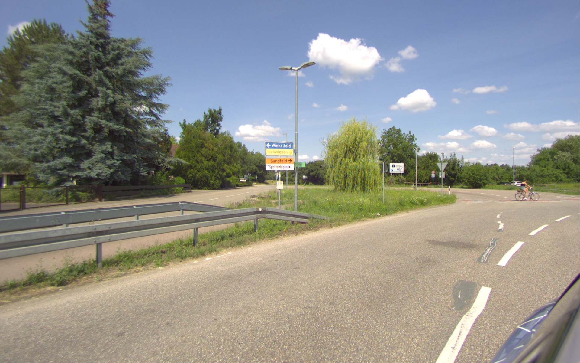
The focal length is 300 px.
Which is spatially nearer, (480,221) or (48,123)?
(480,221)

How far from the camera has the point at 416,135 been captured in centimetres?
7938

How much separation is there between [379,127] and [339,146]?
18.7 ft

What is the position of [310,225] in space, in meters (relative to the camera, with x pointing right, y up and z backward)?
(0.78, -1.45, -9.43)

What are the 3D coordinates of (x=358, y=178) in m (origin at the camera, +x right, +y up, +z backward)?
(8.56, -0.04, -35.66)

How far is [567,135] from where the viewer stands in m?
79.8

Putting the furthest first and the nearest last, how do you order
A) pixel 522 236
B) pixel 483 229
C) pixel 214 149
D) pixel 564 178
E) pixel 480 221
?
pixel 564 178 > pixel 214 149 > pixel 480 221 > pixel 483 229 > pixel 522 236

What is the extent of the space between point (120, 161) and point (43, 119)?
5.06 m

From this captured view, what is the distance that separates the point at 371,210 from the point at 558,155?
94204 mm

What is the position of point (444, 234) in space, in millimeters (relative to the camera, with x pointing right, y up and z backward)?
(4527, -1547, -8554)

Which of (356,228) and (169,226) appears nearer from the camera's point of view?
(169,226)

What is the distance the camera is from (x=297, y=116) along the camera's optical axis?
1233 cm

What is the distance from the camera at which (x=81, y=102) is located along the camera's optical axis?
20.5 m

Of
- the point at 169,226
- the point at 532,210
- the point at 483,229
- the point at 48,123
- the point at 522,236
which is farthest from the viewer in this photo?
the point at 48,123

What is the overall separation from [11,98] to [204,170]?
21493mm

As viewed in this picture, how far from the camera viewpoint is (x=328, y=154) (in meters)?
38.6

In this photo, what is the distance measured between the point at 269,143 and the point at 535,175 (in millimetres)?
89435

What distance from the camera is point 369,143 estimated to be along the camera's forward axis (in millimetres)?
36210

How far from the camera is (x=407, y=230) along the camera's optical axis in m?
9.05

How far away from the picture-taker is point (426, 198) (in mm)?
20115

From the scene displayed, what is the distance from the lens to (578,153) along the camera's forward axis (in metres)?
77.0

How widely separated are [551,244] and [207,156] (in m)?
40.9

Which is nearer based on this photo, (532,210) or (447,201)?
(532,210)
